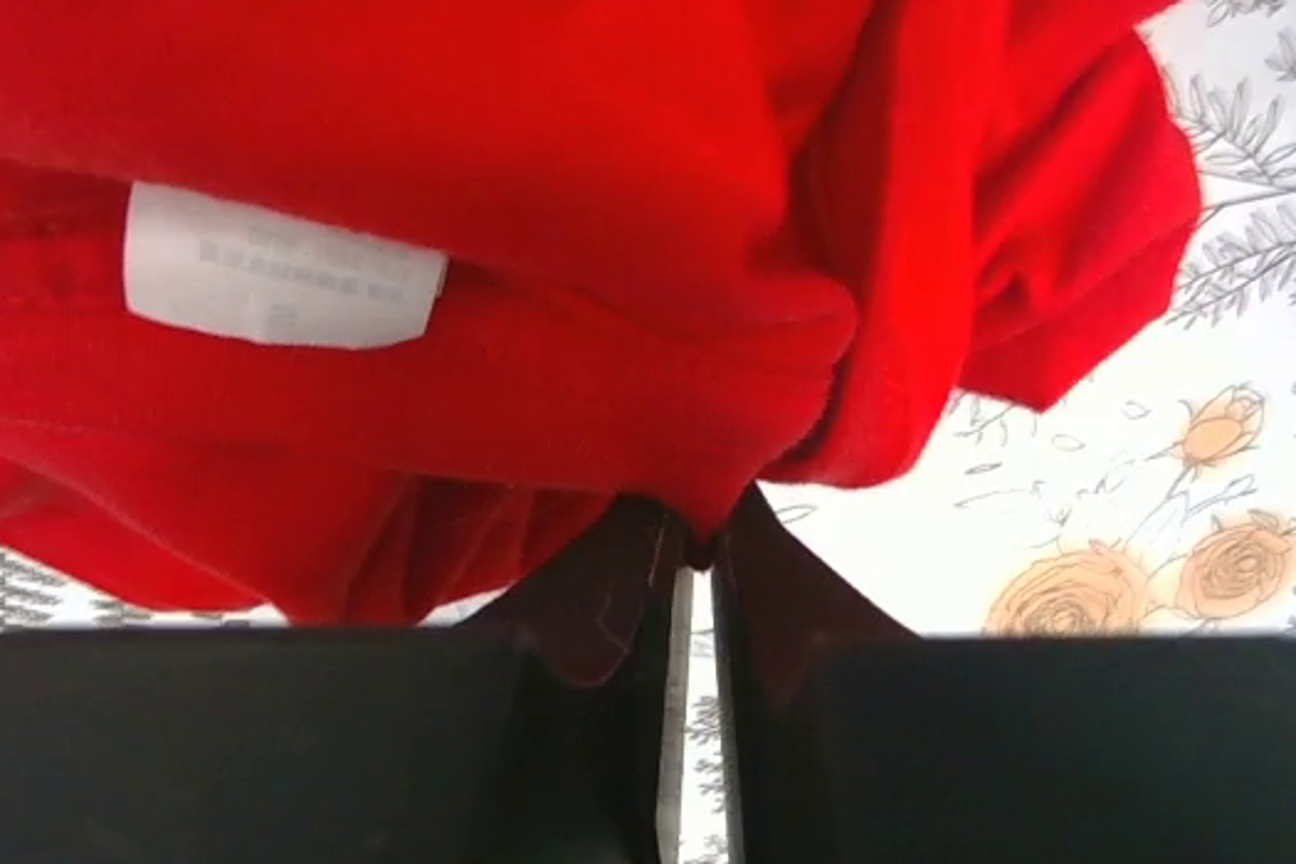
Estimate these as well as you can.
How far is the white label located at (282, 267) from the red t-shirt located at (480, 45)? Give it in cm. approximately 3.1 centimetres
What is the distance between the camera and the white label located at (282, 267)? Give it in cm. approximately 9.9 centimetres
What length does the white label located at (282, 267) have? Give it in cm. approximately 3.1 centimetres
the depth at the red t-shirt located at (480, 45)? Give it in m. approximately 0.097 metres
